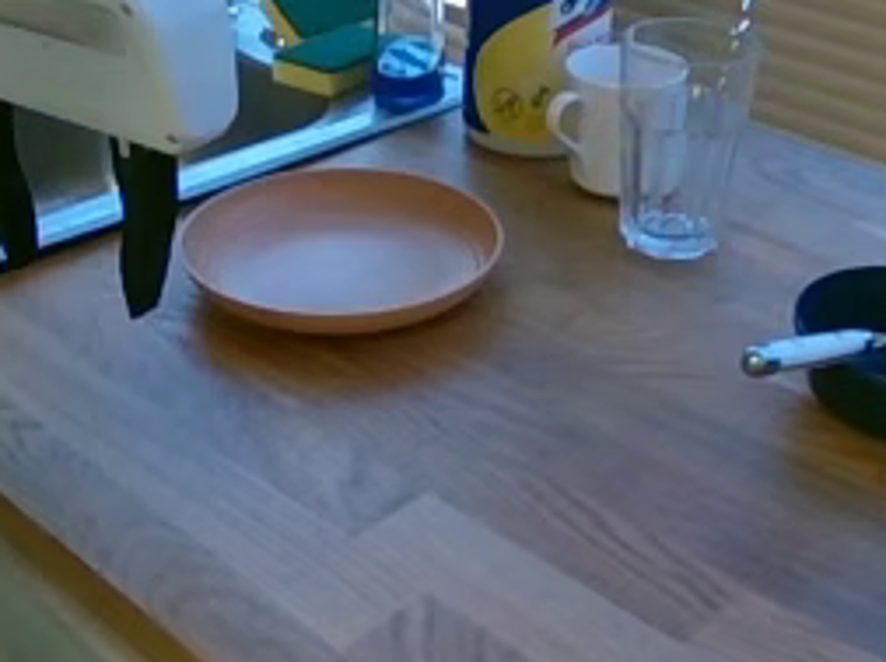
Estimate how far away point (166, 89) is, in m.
0.544
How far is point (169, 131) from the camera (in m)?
0.556
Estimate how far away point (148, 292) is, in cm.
63.9
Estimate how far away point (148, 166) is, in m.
0.595
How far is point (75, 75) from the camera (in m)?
0.577
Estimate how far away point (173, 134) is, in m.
0.556
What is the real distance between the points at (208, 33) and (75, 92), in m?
0.071
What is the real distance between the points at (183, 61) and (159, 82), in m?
0.013
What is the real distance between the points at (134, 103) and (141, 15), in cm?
4.5
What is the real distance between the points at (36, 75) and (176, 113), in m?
0.085
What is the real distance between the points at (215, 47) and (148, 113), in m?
0.038
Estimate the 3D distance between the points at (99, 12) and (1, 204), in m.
0.148
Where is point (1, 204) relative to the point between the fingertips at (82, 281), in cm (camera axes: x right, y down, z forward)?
-3.8, -3.7, -0.4
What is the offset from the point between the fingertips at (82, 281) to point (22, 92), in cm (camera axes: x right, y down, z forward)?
-0.9, -7.9, -6.7
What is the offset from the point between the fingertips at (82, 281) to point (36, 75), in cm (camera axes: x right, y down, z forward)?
0.0, -8.5, -7.8
